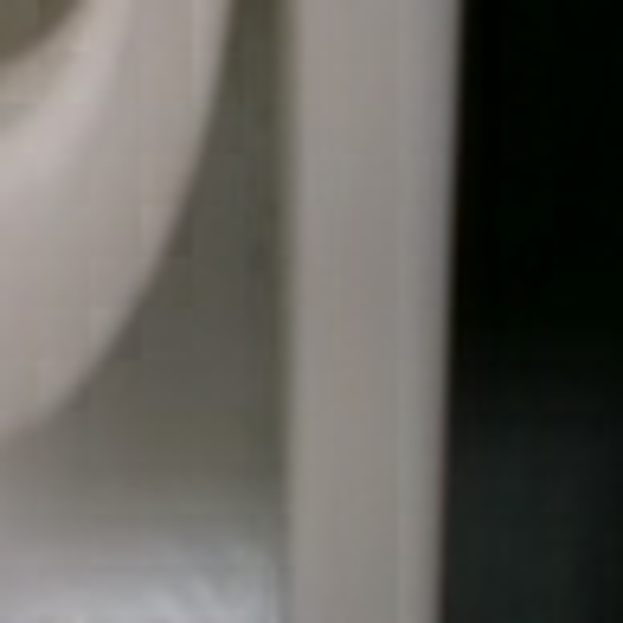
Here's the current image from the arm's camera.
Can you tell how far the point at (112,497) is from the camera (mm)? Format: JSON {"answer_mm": 80}
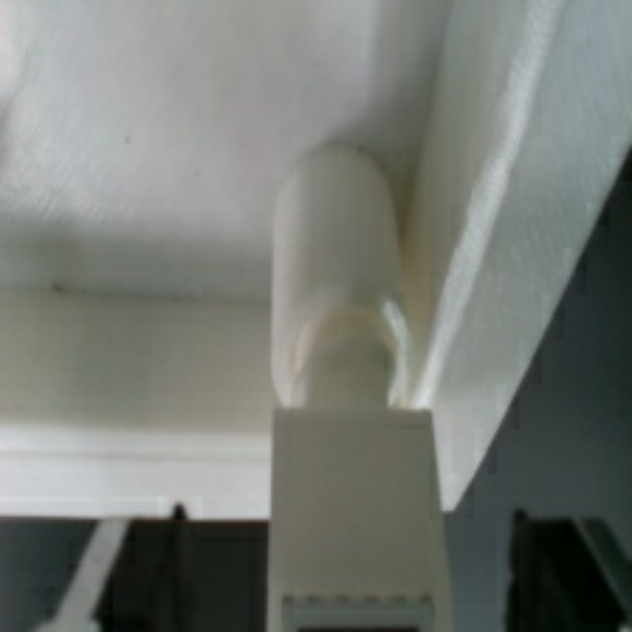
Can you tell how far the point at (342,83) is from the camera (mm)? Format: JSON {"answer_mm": 102}
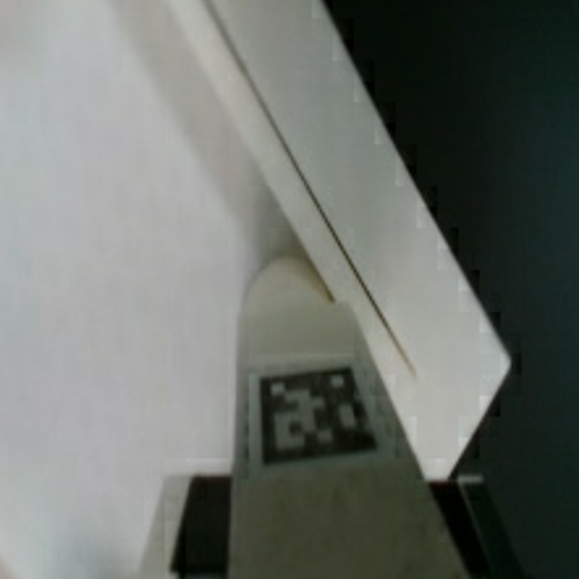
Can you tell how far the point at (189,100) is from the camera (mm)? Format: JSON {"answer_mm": 128}
